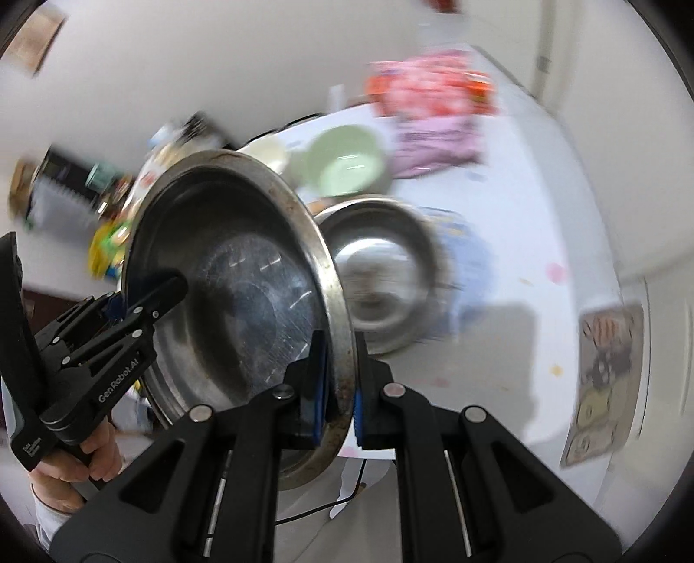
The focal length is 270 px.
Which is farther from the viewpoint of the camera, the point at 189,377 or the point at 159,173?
the point at 159,173

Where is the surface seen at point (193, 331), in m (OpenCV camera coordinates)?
(-0.107, 0.044, 0.176)

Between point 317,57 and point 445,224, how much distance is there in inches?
36.36

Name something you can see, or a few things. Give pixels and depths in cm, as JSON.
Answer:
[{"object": "table", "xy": [521, 243], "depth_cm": 26.6}]

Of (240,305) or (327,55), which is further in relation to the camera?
(327,55)

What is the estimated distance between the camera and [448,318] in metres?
0.284

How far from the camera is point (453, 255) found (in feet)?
0.971

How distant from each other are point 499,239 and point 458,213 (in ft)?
0.199

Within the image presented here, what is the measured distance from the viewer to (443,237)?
30.5cm

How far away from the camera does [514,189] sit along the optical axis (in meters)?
0.279

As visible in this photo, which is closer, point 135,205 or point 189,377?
point 189,377

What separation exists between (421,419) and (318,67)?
1.145 m

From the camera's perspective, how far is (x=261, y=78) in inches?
31.76

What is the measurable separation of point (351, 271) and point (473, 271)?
0.151m

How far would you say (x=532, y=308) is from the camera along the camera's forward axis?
0.246 m

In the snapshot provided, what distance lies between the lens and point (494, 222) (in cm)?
28.3

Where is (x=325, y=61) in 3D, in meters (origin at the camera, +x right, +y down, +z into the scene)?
(-0.046, -0.827, 0.803)

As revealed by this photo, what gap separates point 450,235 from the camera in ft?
0.991
